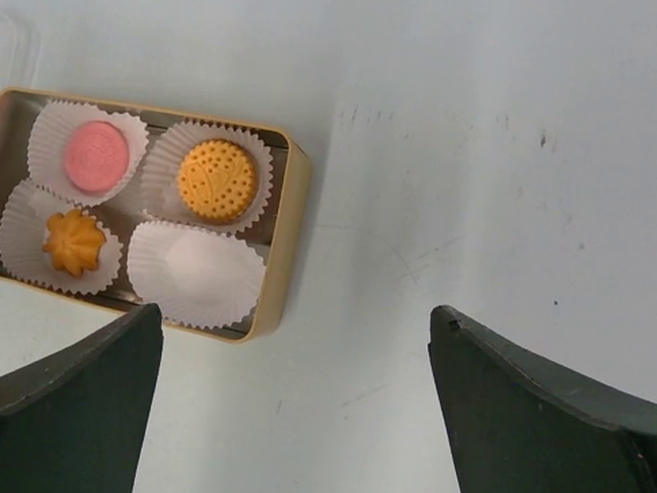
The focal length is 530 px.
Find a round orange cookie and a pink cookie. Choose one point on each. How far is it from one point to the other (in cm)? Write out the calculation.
Round orange cookie: pixel (217, 185), depth: about 31.5 cm
Pink cookie: pixel (97, 151), depth: about 33.8 cm
Offset in the image plane: about 8.5 cm
Depth offset = 33.8 - 31.5 = 2.3 cm
Distance = sqrt(offset in the image plane^2 + depth offset^2) = sqrt(8.5^2 + 2.3^2) = 8.8 cm
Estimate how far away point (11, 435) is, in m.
0.072
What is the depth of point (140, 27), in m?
0.351
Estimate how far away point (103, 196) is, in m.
0.328
